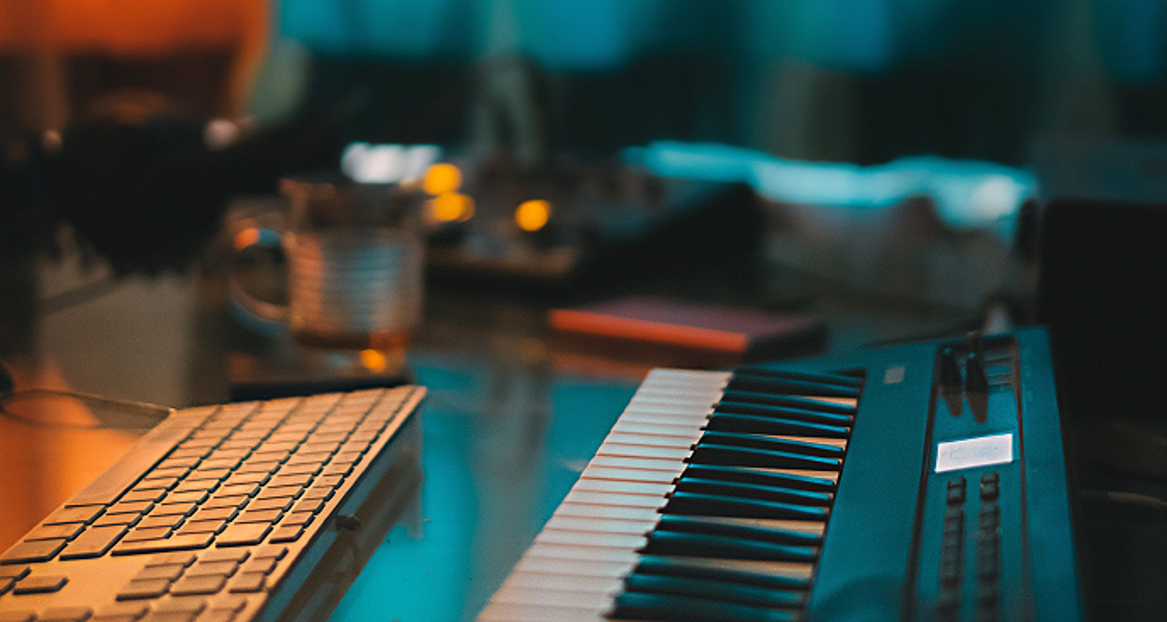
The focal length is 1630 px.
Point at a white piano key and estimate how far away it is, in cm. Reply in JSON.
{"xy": [555, 599], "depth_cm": 63.9}
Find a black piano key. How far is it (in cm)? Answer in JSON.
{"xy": [725, 548], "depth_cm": 66.4}
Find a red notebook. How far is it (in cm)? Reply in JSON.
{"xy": [686, 331], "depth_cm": 99.0}
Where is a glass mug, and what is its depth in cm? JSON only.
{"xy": [343, 263], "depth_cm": 97.2}
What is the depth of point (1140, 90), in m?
1.118
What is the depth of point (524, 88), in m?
1.348
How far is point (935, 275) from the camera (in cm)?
119.3
